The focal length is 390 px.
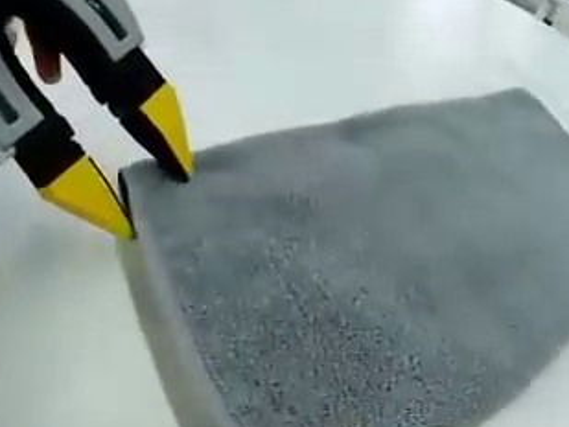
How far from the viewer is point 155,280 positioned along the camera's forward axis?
0.17m

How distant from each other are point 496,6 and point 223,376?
108.9 centimetres

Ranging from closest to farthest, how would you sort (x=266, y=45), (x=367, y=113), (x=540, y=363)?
(x=540, y=363) → (x=367, y=113) → (x=266, y=45)

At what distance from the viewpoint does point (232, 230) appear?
0.617 ft

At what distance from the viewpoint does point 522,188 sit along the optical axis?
249 millimetres

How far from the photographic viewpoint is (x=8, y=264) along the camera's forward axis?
17.0 cm

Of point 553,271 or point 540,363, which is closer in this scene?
point 540,363

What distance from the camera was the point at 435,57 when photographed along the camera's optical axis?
0.40 meters

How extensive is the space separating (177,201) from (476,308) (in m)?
0.16

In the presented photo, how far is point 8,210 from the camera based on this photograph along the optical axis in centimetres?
19.6

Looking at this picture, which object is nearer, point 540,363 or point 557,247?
point 540,363

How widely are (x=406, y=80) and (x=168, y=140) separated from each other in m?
0.25

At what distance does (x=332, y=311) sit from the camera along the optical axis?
16.2 centimetres

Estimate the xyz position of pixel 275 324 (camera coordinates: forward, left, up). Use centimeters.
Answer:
(15.4, 0.3, -4.5)

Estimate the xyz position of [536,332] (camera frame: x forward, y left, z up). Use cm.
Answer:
(16.5, -13.4, -5.4)

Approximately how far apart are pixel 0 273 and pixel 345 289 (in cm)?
17.8

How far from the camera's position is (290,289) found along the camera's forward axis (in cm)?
16.7

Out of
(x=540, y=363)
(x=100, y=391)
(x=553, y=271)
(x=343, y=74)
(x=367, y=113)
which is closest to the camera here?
(x=100, y=391)

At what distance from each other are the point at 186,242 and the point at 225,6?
0.42 m

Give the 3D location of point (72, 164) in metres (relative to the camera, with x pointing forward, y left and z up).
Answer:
(0.159, 0.095, 0.026)

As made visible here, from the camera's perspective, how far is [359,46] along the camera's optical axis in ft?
1.29

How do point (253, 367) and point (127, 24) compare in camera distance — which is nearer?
point (253, 367)

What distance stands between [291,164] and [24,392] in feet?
0.61
